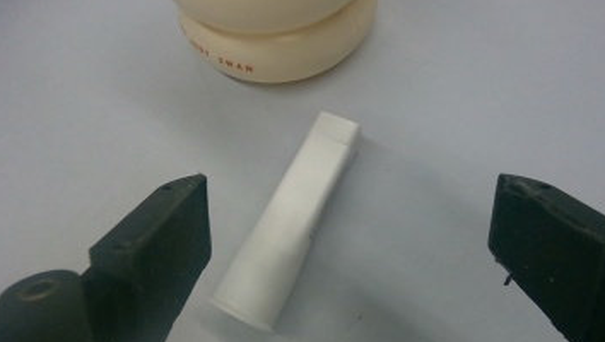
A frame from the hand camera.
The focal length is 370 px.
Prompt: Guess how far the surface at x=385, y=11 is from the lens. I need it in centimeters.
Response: Around 20.8 cm

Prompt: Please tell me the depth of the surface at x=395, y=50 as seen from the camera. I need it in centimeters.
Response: Around 19.4 cm

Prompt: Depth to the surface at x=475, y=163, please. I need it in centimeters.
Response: Around 16.1 cm

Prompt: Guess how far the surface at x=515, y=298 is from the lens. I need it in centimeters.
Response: Around 13.6 cm

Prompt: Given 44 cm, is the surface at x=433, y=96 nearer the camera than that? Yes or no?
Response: Yes

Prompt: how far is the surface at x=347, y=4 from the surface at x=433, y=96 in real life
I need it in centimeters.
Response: Around 6.0 cm

